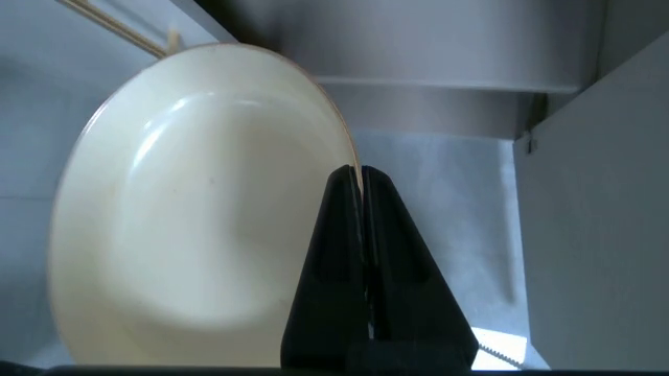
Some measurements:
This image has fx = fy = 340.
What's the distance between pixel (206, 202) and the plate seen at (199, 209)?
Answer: ~0.2 in
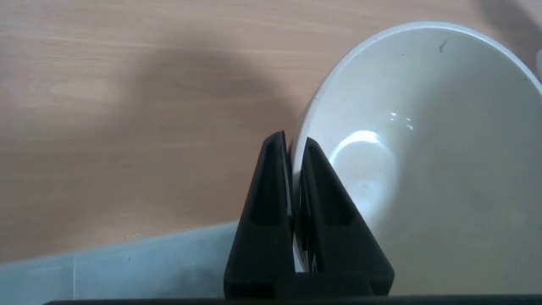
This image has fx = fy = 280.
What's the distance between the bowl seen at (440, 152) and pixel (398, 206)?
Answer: ~1.6 in
